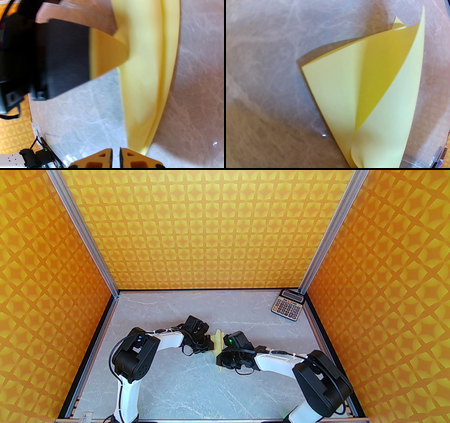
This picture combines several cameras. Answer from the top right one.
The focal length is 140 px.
Is the paper at x=370, y=85 leftward or rightward of the gripper?

right

Can you tell how far the paper at x=370, y=85 is from the camera? Give it in m. Number only.

0.078

